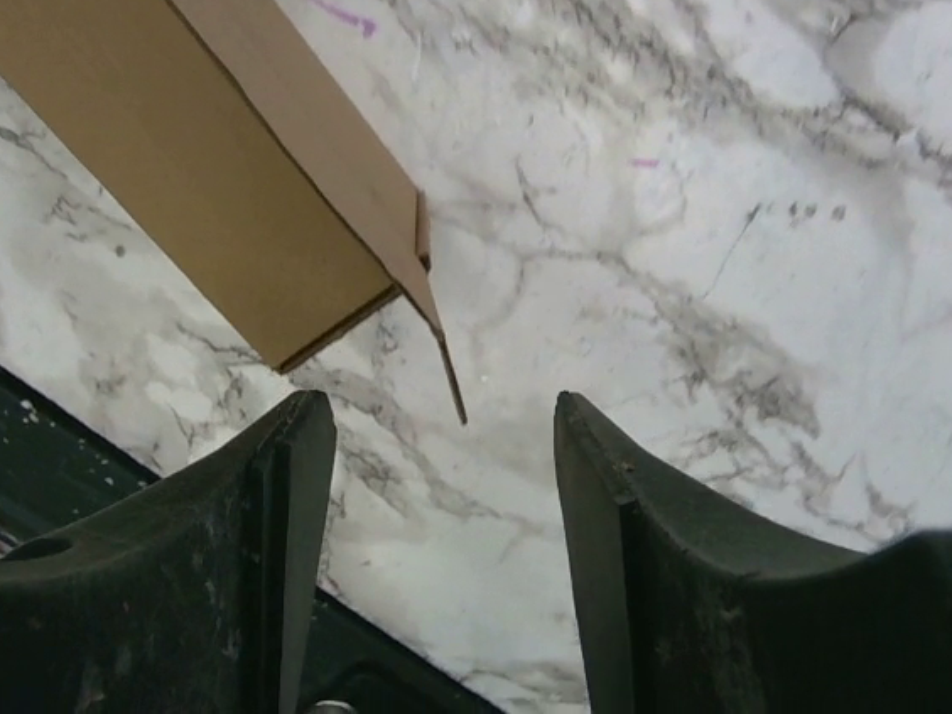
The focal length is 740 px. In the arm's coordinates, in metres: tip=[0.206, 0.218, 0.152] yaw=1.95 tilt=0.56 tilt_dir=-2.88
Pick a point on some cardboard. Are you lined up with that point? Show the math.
Cardboard: pixel (107, 0)
Spot straight below the gripper: (427, 249)
Offset right in the image: about -0.070 m
Offset up in the image: about 0.081 m
Image right, in the arm's axes = (cos(yaw), sin(yaw)) = (cos(1.95), sin(1.95)) = (-0.370, 0.929)
Image up, in the arm's axes = (-sin(yaw), cos(yaw)) = (-0.929, -0.370)
Move = offset right * image right + offset up * image up = -0.070 * (-0.370, 0.929) + 0.081 * (-0.929, -0.370) = (-0.049, -0.095) m
New position = tip + move = (0.206, 0.218) + (-0.049, -0.095) = (0.157, 0.123) m
Length of the move = sqrt((-0.049)^2 + (-0.095)^2) = 0.107 m
Lined up (within 0.02 m)? 0.107 >= 0.02, so no
